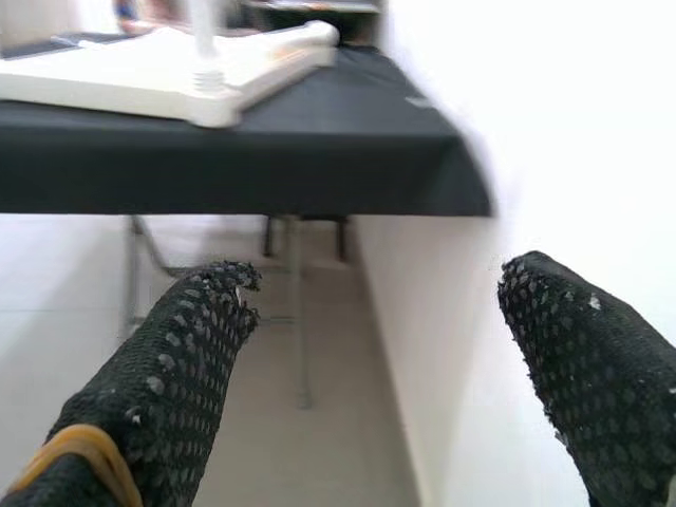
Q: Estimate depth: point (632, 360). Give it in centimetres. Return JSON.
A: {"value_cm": 6.3}
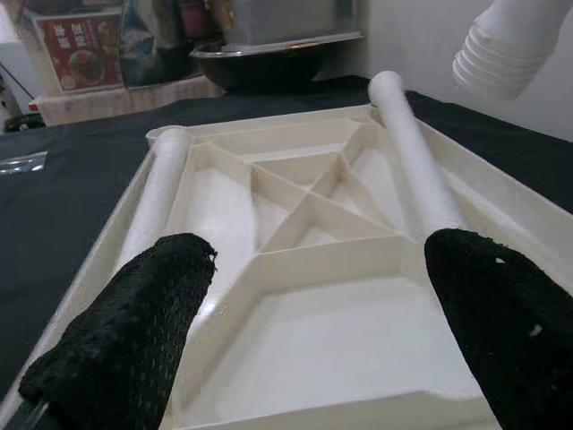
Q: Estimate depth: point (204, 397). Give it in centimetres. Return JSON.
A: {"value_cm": 16.6}
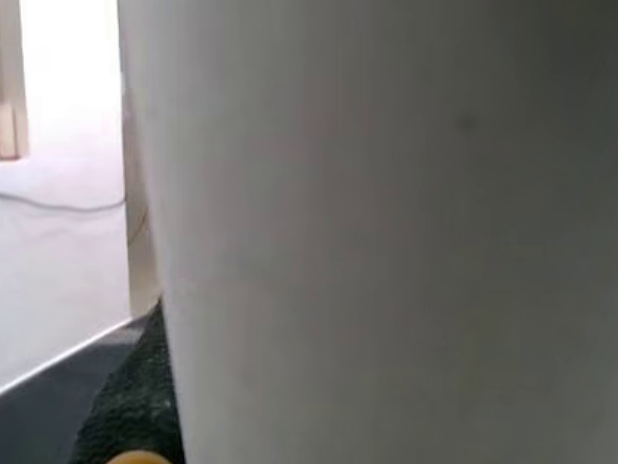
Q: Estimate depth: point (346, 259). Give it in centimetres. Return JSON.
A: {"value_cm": 4.9}
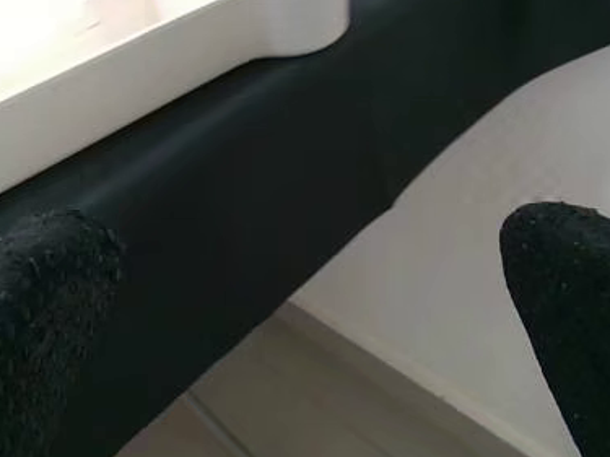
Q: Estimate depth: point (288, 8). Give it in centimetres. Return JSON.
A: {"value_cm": 26.9}
